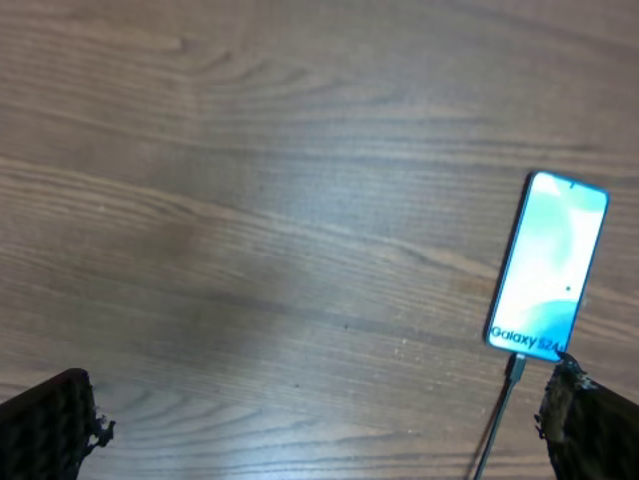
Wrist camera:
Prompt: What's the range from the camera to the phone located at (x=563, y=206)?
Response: 37.3 centimetres.

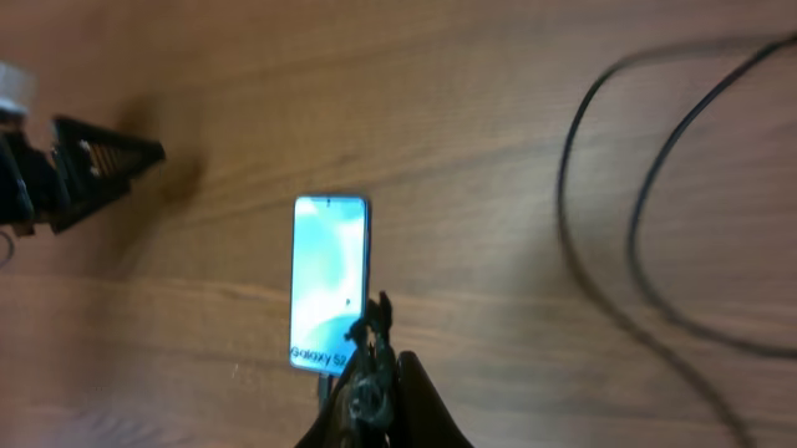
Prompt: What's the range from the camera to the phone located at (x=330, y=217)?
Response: 36.0 centimetres.

